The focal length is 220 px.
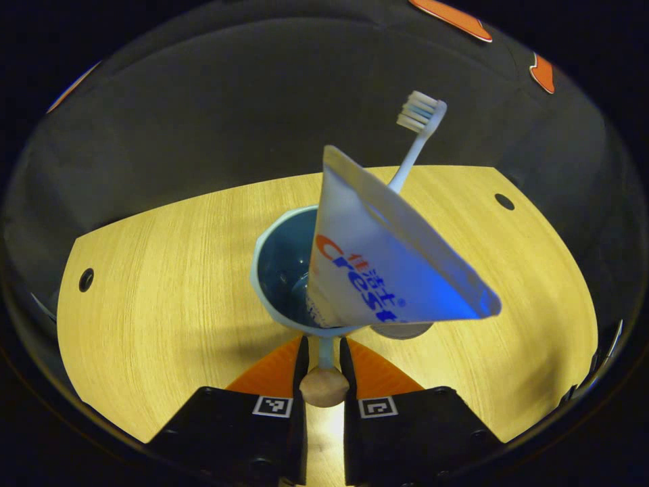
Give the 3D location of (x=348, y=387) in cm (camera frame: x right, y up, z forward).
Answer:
(1.2, -7.8, 8.0)

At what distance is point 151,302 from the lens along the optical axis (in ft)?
0.825

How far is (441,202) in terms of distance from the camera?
1.241ft

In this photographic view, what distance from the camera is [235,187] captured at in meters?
0.379

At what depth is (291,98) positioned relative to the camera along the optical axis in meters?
0.233

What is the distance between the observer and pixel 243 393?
0.068 meters

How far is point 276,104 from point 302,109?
39mm

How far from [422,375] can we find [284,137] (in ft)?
1.370

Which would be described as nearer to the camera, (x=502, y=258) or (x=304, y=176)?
(x=502, y=258)

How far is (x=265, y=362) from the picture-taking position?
0.104 meters

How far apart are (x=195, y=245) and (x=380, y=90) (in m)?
0.412

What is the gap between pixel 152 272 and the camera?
28.6cm

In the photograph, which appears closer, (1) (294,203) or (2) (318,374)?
(2) (318,374)

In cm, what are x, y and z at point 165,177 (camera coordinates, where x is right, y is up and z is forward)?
(-28.8, 13.8, 29.6)

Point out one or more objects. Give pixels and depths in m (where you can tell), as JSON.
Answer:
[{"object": "desktop", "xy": [171, 285], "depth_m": 0.274}, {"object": "toothbrush", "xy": [433, 120]}, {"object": "toothpaste", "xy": [384, 267]}, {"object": "cup", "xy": [284, 271]}]

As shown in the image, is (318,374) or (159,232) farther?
(159,232)

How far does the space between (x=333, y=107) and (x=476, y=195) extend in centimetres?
37.5

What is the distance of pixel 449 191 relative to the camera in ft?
1.315
